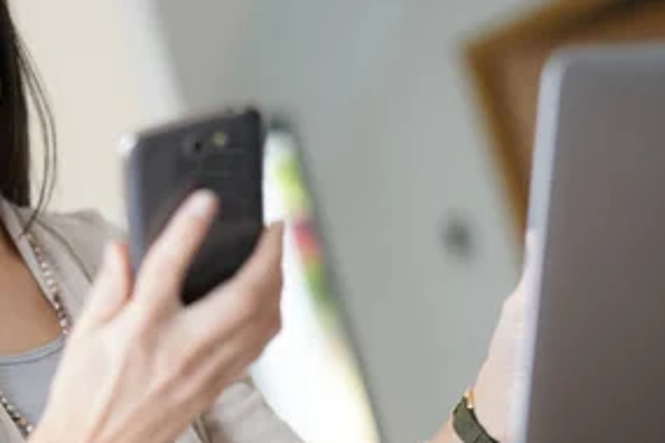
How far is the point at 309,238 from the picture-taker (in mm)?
5759

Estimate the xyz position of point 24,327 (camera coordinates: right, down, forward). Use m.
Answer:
(-0.29, 0.10, 1.38)

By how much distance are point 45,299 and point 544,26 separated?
156 inches

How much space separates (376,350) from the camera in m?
5.71

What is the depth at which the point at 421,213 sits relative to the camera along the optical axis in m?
5.53

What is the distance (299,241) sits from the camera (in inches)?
226

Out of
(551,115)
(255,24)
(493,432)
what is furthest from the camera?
(255,24)

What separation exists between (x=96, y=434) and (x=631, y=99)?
34 centimetres

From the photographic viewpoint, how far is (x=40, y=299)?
144 cm

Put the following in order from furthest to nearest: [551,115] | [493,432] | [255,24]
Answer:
[255,24], [493,432], [551,115]

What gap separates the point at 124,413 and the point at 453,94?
469 cm

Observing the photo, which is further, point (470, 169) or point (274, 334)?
point (470, 169)

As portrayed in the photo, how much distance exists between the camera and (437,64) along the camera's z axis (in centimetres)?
546

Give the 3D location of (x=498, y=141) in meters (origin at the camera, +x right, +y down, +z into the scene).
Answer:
(0.58, -0.28, 5.32)

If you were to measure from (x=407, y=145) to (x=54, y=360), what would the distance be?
4.27m

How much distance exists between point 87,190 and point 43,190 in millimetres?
2697

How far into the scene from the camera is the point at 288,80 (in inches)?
221

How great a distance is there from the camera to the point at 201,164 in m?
0.80

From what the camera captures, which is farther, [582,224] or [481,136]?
[481,136]

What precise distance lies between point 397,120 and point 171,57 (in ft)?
5.23

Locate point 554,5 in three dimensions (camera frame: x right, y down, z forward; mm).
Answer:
(733, -716, 5068)

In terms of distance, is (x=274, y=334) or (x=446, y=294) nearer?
(x=274, y=334)

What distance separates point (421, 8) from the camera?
5.45 metres
